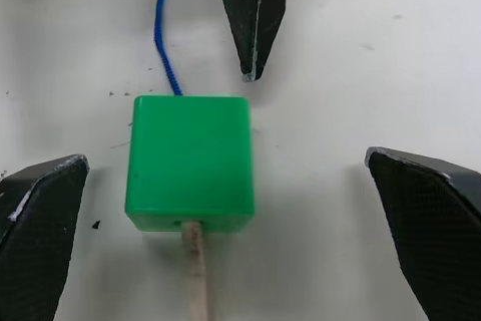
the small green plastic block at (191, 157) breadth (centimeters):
2.8
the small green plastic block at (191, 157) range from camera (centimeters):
9.0
